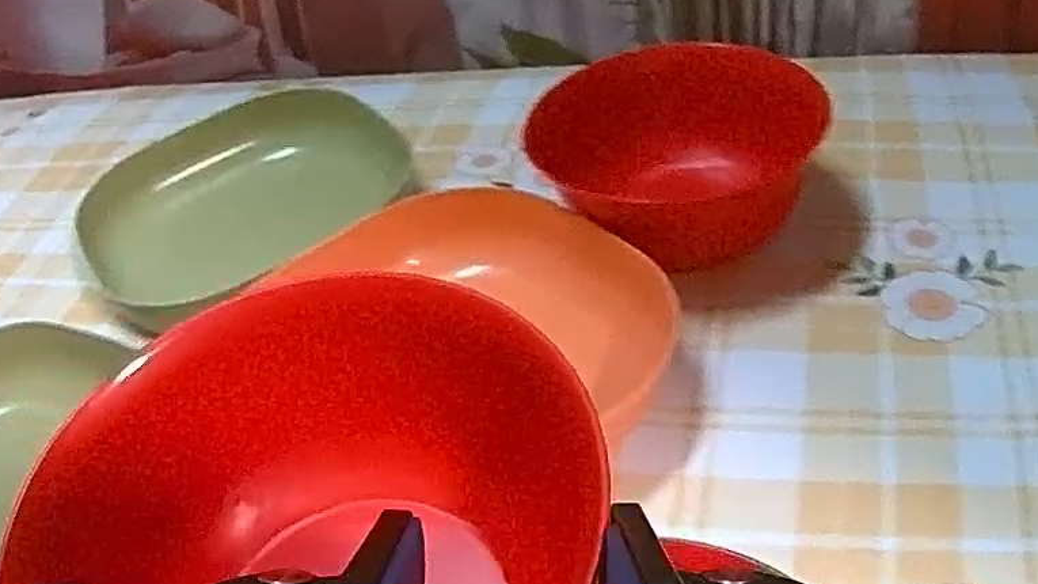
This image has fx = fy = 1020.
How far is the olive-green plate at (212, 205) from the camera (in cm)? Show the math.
Actual span ≈ 15.1 cm
Endpoints: (91, 273), (376, 113)
Span in the image = √((376 − 91)² + (273 − 113)²) = 327 px
Distance = focal length × actual span / span in the image = 1020 × 15.1 / 327 = 47.1 cm
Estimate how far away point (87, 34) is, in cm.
71.0
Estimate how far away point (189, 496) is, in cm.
19.5
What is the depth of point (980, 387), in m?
0.311
